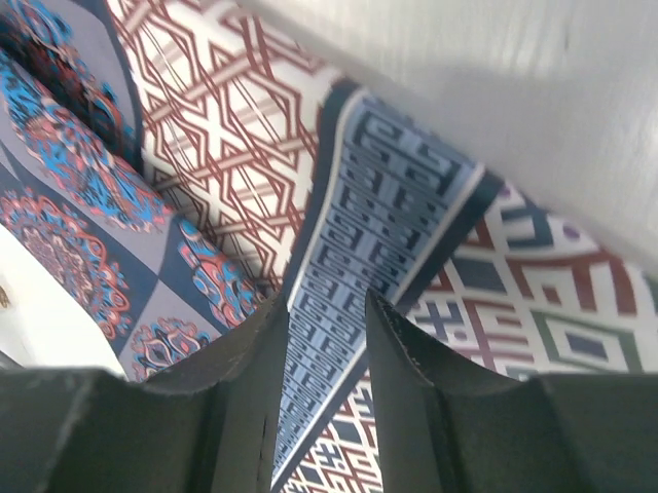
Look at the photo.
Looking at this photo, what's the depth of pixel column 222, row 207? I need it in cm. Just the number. 17.7
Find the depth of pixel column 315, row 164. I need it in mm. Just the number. 141
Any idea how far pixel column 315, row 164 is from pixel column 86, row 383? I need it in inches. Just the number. 4.6
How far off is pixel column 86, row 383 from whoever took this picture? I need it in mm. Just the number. 34
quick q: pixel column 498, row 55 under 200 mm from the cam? yes
